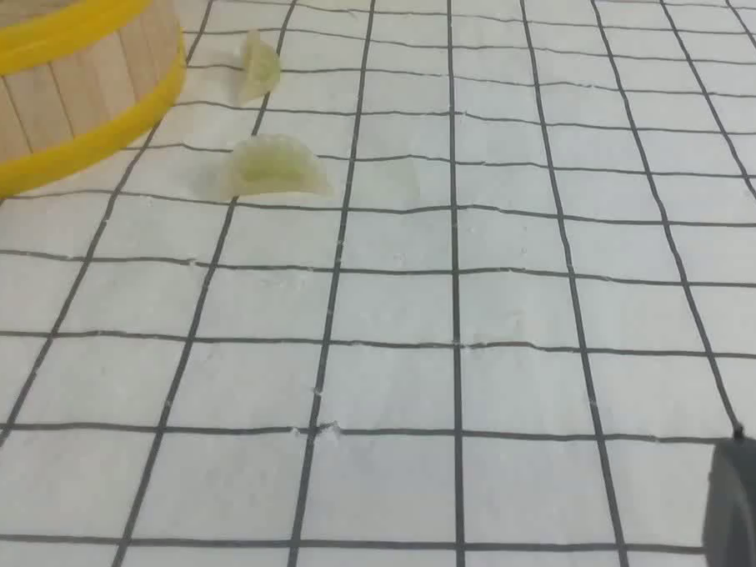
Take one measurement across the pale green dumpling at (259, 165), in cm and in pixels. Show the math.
Actual size ≈ 4.6 cm
Endpoints: (218, 168), (319, 162)
Size in the image = √((319 − 218)² + (168 − 162)²) = 101 px
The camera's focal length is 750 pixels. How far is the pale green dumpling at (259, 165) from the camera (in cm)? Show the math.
Distance = focal length × actual size ÷ size in the image = 750 × 4.6 ÷ 101 = 34.2 cm
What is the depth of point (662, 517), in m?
0.236
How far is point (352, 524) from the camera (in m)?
0.228
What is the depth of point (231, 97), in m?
0.397
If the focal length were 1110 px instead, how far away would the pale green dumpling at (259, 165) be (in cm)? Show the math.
Distance = focal length × actual size ÷ size in the image = 1110 × 4.6 ÷ 101 = 50.6 cm
